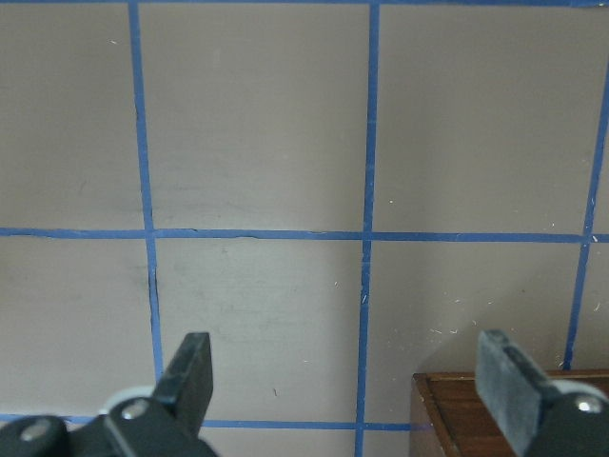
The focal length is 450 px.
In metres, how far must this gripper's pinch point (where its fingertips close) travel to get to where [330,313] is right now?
0.349

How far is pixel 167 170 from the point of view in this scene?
0.471m

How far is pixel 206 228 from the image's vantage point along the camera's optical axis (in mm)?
484

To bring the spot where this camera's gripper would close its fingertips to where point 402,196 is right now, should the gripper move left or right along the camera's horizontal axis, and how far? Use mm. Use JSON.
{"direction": "right", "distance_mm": 84}

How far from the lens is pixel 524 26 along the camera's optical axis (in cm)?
43.6

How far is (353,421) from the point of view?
0.532 m

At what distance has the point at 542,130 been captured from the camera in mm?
458

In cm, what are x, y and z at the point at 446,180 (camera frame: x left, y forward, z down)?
(-14.2, 47.0, -5.0)

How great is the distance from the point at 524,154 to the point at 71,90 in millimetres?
472

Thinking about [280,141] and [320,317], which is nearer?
[280,141]

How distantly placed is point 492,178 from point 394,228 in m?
0.115

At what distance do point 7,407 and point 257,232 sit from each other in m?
0.379

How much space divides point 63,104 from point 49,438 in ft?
1.485

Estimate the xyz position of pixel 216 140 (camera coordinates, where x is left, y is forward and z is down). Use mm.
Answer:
(100, 464, -91)

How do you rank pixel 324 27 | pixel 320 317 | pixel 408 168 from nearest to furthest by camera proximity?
pixel 324 27 < pixel 408 168 < pixel 320 317

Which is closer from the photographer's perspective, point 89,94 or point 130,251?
point 89,94

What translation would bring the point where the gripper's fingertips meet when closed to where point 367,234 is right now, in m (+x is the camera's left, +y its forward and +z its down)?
(-0.049, 0.324, -0.031)

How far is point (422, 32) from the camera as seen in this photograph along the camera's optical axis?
17.28 inches

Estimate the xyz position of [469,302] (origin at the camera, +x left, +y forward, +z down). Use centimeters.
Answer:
(-17.6, 49.8, 8.4)

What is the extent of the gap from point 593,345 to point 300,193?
377mm

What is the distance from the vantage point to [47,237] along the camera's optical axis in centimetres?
48.8

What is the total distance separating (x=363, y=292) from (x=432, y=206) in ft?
0.397

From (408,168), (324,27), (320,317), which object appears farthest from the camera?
(320,317)

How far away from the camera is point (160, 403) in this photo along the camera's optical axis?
10.5 centimetres

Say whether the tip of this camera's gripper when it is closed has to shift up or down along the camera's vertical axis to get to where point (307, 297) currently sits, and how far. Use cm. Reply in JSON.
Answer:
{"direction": "down", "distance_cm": 4.0}

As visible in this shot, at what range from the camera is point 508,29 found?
1.434 ft

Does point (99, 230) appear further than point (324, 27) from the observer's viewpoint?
Yes
